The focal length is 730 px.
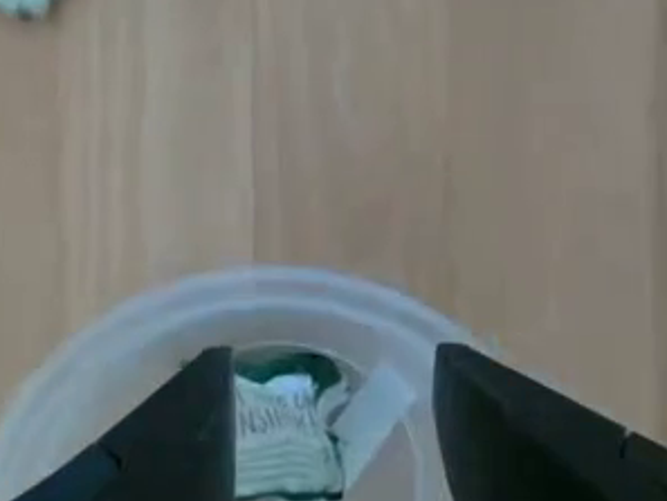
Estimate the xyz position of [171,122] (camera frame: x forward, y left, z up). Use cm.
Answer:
(17.0, 3.9, 3.0)

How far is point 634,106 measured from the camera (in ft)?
0.57

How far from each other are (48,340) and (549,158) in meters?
0.13

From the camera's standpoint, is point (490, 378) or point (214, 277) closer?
point (490, 378)

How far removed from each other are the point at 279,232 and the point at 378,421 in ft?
0.16

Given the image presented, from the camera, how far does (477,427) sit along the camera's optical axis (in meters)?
0.09

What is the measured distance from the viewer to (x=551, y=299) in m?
0.17

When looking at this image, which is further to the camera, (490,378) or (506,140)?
(506,140)

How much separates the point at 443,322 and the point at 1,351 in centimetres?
10.6

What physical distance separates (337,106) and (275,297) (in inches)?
1.86

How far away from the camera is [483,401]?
0.09m

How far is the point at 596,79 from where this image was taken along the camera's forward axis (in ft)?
0.57

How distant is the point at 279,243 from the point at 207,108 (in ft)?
0.12

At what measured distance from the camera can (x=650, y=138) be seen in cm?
17.5

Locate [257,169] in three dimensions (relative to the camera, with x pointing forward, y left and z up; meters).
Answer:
(0.171, 0.018, 0.019)

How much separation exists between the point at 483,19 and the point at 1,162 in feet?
0.39

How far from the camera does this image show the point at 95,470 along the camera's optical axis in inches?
2.62

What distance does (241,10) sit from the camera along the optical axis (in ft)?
0.56

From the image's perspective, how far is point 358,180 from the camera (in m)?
0.17

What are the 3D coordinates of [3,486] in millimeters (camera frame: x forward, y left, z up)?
(170, 80, -57)
